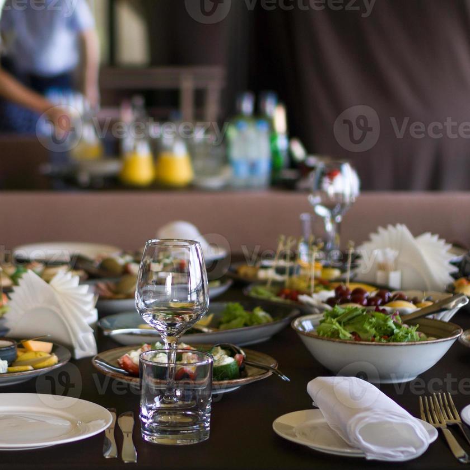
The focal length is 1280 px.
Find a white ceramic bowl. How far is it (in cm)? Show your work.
Position in the image: (378, 352)
Endpoints: (307, 349), (445, 352)
Apparent size = √((445 - 307)² + (352 - 349)²) = 138 px
Real size ≈ 17.9 cm
Distance from the camera = focal length × real size / apparent size = 1280 × 17.9 / 138 = 166.0 cm
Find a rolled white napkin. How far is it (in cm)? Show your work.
Position in the image: (368, 419)
Endpoints: (307, 384), (422, 452)
Apparent size = √((422 - 307)² + (452 - 384)²) = 134 px
Real size ≈ 14.8 cm
Distance from the camera = focal length × real size / apparent size = 1280 × 14.8 / 134 = 141.4 cm
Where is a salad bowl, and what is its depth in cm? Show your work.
Position in the image: (235, 336)
Endpoints: (103, 331), (297, 315)
Apparent size = √((297 - 103)² + (331 - 315)²) = 195 px
Real size ≈ 28.6 cm
Distance from the camera = focal length × real size / apparent size = 1280 × 28.6 / 195 = 187.7 cm
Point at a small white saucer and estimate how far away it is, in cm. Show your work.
Position in the image: (321, 433)
Endpoints: (272, 426), (433, 440)
Apparent size = √((433 - 272)² + (440 - 426)²) = 162 px
Real size ≈ 18.7 cm
Distance from the camera = focal length × real size / apparent size = 1280 × 18.7 / 162 = 147.8 cm
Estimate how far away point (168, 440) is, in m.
1.455
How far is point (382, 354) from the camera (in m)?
1.633
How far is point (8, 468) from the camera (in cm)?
139.8
